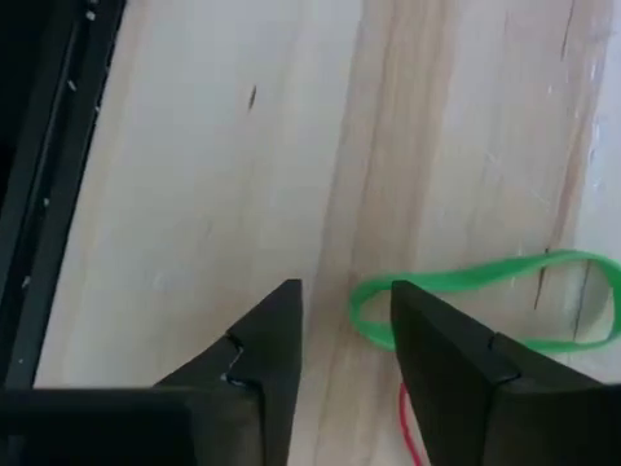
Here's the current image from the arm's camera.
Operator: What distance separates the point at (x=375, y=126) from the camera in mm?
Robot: Close to 120 millimeters.
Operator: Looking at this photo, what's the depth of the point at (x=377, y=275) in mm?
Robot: The point at (x=377, y=275) sits about 118 millimeters away.
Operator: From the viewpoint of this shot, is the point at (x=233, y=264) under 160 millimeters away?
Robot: yes
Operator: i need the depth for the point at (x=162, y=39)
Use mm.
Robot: That's 122 millimeters.
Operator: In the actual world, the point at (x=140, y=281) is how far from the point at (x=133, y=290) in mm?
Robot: I get 3 millimeters.
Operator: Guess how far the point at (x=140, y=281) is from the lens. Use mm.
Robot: About 118 millimeters from the camera.
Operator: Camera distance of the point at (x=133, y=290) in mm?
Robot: The camera is 118 millimeters from the point at (x=133, y=290).
